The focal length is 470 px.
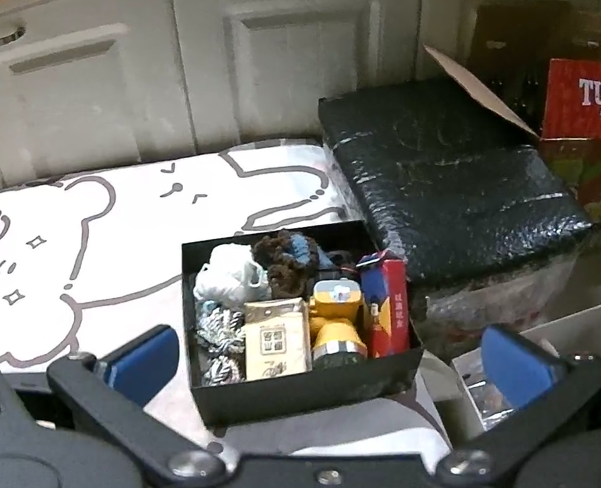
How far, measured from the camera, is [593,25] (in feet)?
2.047

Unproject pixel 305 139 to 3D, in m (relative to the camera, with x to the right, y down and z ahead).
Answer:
(0.008, -0.163, 0.724)

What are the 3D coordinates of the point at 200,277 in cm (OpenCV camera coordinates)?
(-9.5, 3.3, 44.1)

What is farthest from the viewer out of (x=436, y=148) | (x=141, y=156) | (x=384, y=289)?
(x=141, y=156)

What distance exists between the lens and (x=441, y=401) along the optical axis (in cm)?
48.0

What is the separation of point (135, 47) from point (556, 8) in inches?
25.78

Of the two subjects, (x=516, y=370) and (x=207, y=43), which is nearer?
(x=516, y=370)

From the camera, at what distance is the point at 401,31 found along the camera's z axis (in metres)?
0.628

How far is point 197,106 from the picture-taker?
666 mm

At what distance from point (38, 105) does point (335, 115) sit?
1.463 ft

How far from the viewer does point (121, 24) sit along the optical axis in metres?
0.551

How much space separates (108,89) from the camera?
0.617m

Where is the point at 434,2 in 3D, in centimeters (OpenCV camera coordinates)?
(19.1, -35.1, 60.1)

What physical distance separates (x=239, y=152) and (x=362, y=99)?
0.660 ft

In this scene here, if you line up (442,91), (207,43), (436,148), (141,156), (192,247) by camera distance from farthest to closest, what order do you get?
(141,156) > (442,91) > (207,43) > (436,148) > (192,247)

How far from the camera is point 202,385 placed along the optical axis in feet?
1.170

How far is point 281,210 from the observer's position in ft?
2.010

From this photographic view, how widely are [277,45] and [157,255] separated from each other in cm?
33.0

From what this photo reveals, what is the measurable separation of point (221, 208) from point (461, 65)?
438mm

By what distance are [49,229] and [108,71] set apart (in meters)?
0.238

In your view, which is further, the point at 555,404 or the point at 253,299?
the point at 253,299

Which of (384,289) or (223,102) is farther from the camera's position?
(223,102)

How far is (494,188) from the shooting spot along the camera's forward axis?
0.499 meters
